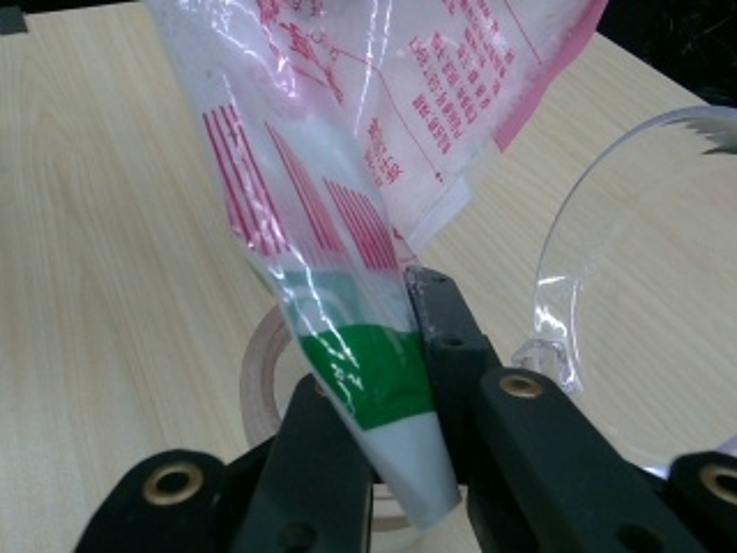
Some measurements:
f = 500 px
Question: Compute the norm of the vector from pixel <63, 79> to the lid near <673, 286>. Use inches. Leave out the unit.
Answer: 18.0

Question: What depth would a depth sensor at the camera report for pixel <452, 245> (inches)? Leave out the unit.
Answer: 12.4

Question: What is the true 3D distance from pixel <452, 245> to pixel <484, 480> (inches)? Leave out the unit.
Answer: 9.7

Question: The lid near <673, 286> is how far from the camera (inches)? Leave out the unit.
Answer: 12.4

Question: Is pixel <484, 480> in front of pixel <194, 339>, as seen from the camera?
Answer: Yes

